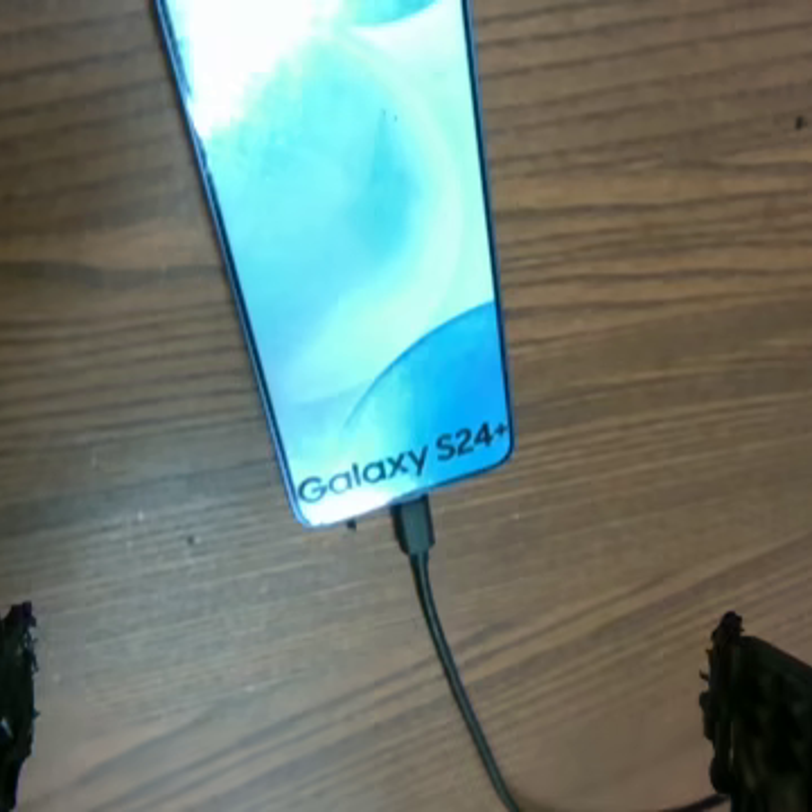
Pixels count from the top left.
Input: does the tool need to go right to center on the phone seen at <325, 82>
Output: No.
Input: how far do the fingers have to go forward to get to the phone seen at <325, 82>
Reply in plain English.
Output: Along the gripper's pointing direction, the phone seen at <325, 82> lies ahead of the fingertips by 127 millimeters.
